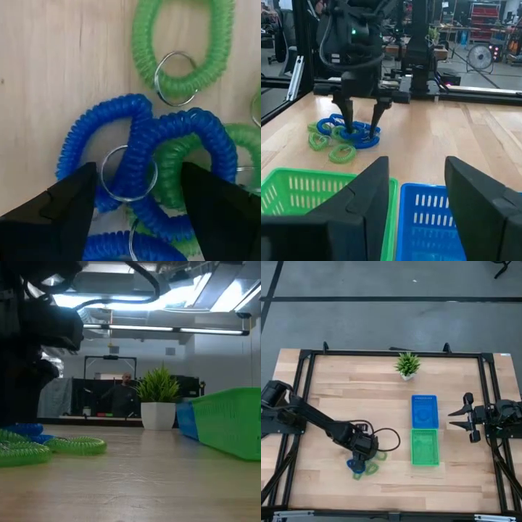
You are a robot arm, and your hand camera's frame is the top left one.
(1) With depth held fixed, what translation aligns the gripper with the blue keychain at pixel [165, 128], in centimetres? Use signs: + is right and down.
Solution: [+1.2, -2.5]
